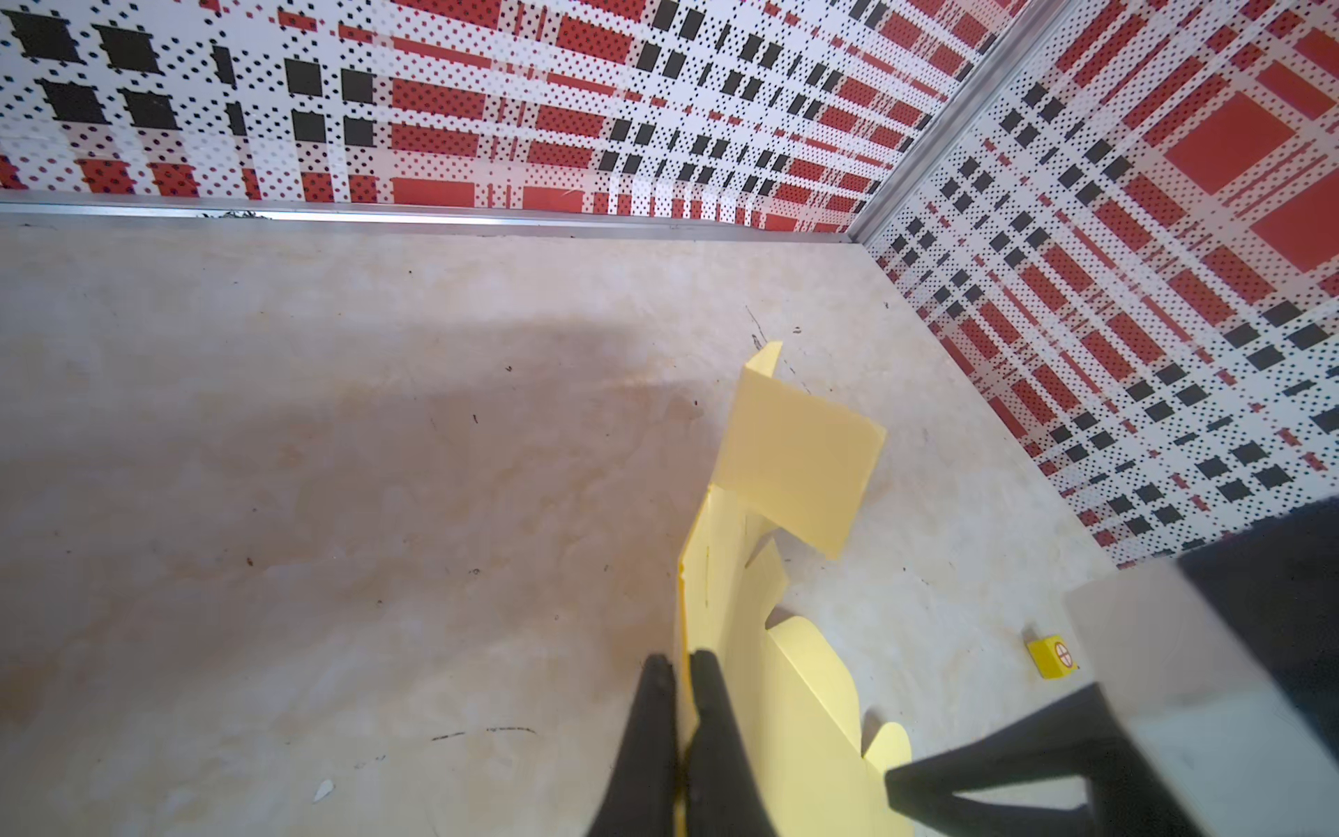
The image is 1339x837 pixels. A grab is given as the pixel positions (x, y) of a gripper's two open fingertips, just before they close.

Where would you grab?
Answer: [[1024, 624], [1068, 690]]

